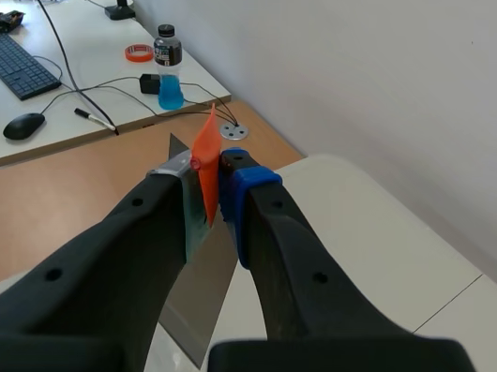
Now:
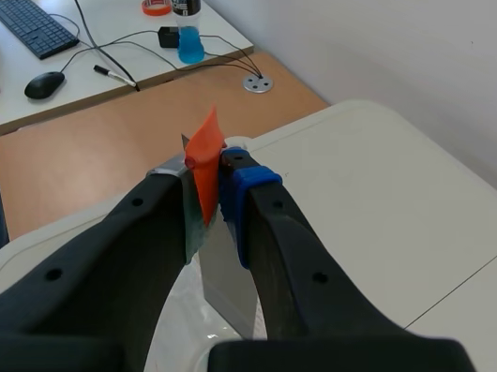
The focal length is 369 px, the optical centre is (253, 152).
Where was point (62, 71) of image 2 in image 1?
[42, 113]
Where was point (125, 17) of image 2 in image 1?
[108, 62]
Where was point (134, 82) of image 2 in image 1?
[114, 126]
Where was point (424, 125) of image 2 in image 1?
[387, 176]
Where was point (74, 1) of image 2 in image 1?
[59, 44]
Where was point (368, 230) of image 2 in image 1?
hidden
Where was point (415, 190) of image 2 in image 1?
[376, 241]
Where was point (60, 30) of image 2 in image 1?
[43, 72]
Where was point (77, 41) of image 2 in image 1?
[59, 84]
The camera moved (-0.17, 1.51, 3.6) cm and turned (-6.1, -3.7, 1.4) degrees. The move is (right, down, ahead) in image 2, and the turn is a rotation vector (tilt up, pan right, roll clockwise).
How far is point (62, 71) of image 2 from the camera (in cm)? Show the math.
Match in image 1: (42, 113)
Lens distortion: small
With the camera's turn undone = (42, 113) rotated by (6.1, 3.7, -1.4) degrees = (68, 80)
Shift in y = 80 - 71 = 9 px, too small to triangulate
Depth: about 92.7 cm
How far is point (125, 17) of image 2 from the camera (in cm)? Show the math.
Match in image 1: (108, 62)
Lens distortion: small
With the camera's turn undone = (108, 62) rotated by (6.1, 3.7, -1.4) degrees = (128, 25)
Shift in y = 25 - 17 = 8 px, too small to triangulate
Depth: about 112.3 cm
